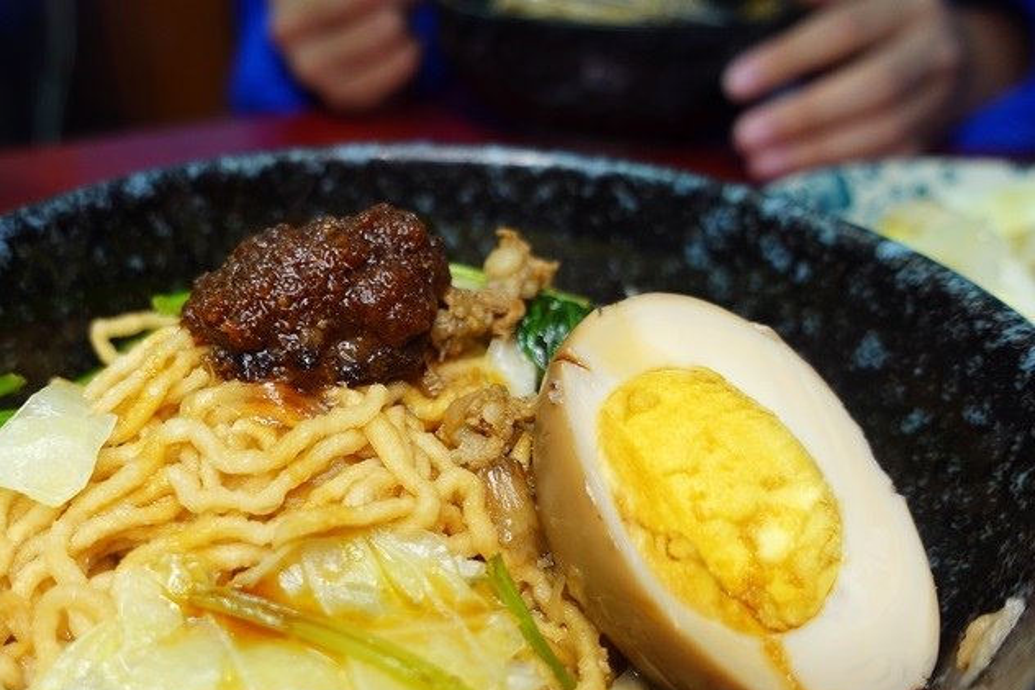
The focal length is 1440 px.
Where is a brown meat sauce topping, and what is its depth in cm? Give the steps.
Position in the image: (325, 302)
Opposite edges: (190, 328), (449, 279)
Size in the image = √((449 − 190)² + (328 − 279)²) = 264 px
Real size ≈ 3.2 cm
Depth = focal length × real size / size in the image = 1440 × 3.2 / 264 = 17.5 cm
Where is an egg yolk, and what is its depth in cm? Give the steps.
Position in the image: (719, 499)
Opposite edges: (628, 381), (811, 617)
Size in the image = √((811 − 628)² + (617 − 381)²) = 299 px
Real size ≈ 3.3 cm
Depth = focal length × real size / size in the image = 1440 × 3.3 / 299 = 15.9 cm
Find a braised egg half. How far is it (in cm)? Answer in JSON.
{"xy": [731, 523], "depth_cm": 15.7}
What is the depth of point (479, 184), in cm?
21.9
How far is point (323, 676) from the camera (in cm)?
14.9
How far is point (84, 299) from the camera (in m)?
0.201
